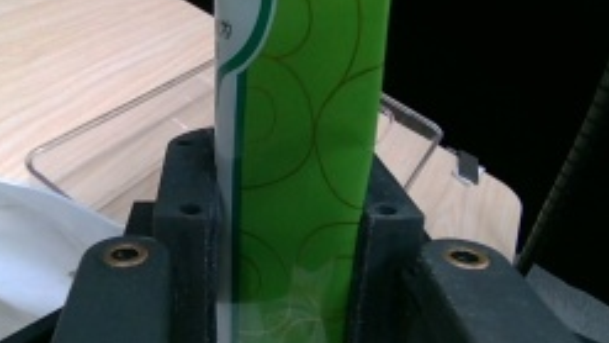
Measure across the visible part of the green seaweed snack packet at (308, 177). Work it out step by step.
Physical size ~ 2.2 cm
Edges: (218, 177), (366, 177)
Size in the image = 366 - 218 = 148 px
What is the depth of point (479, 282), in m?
0.071
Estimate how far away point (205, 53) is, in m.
0.528
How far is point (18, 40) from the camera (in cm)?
44.8
